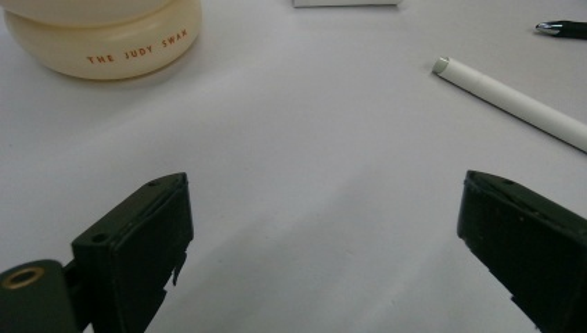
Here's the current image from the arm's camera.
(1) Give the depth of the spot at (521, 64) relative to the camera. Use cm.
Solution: ~21.8 cm
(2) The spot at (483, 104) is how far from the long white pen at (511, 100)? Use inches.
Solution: ~0.6 in
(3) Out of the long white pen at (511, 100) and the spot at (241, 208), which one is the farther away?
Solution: The long white pen at (511, 100)
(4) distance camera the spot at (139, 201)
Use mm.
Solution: ~75 mm
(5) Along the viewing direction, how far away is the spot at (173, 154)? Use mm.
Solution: ~152 mm
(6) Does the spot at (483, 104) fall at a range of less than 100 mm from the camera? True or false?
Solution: False
